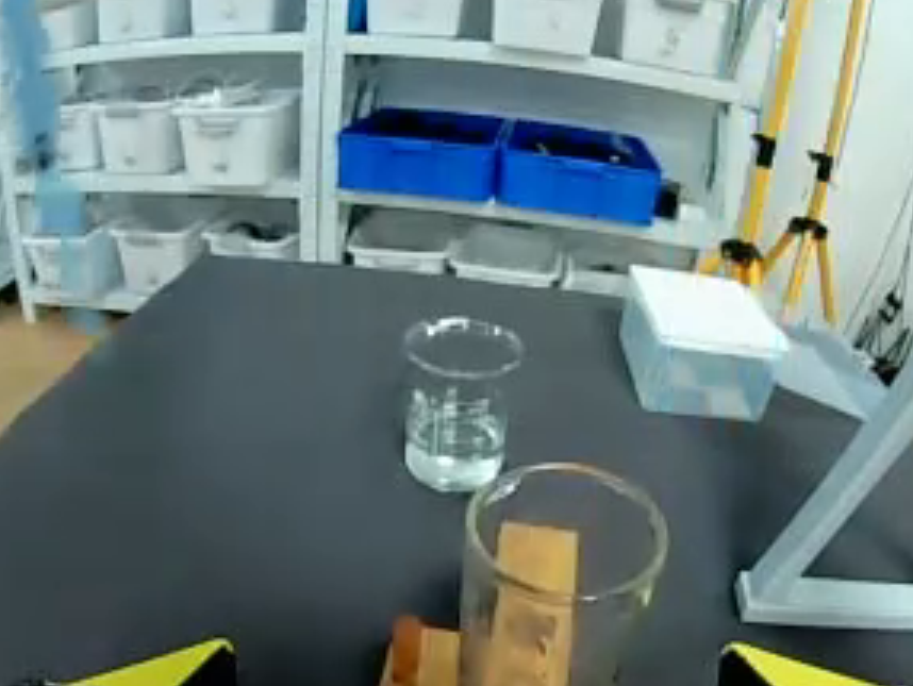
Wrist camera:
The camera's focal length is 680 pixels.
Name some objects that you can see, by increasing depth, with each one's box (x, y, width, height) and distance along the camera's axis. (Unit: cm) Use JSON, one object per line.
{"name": "glass beaker", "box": [402, 316, 122, 175], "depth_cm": 36.1}
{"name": "white storage bin", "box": [619, 265, 169, 156], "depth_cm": 45.5}
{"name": "blue plastic bin", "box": [498, 121, 163, 106], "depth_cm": 159.6}
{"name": "white storage bin", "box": [176, 93, 124, 95], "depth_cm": 160.1}
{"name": "blue plastic bin", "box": [338, 108, 166, 93], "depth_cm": 160.8}
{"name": "white storage bin", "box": [96, 99, 86, 76], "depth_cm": 167.1}
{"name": "white storage bin", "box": [348, 214, 105, 60], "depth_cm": 197.6}
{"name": "white storage bin", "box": [447, 223, 118, 64], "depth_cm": 199.9}

